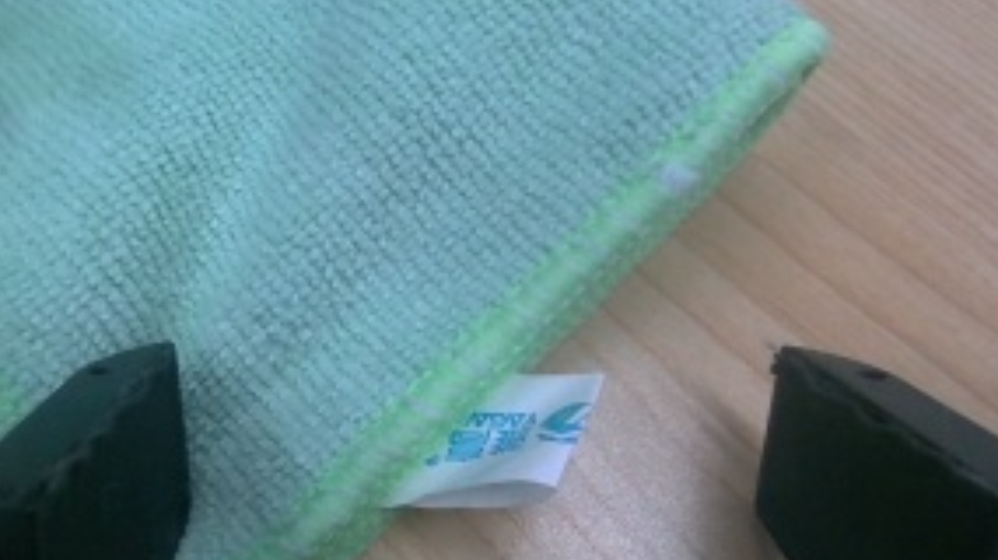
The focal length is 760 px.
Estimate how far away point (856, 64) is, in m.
0.132
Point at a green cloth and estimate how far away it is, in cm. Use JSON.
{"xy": [320, 152], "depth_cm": 9.4}
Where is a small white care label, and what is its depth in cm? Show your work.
Pixel: (495, 467)
Edges: (493, 393), (493, 505)
Apparent size = 505 - 393 = 112 px
Actual size ≈ 1.3 cm
Distance from the camera = focal length × actual size / apparent size = 760 × 1.3 / 112 = 8.8 cm
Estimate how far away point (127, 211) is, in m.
0.094
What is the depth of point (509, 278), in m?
0.089
